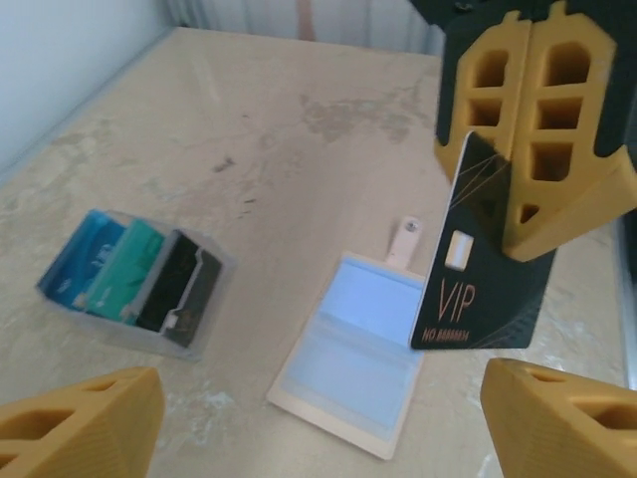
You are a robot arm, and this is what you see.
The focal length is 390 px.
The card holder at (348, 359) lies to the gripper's right.
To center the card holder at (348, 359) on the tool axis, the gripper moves 1.1 in to the right and 6.5 in down.
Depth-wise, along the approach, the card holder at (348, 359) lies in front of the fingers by 7.0 in.
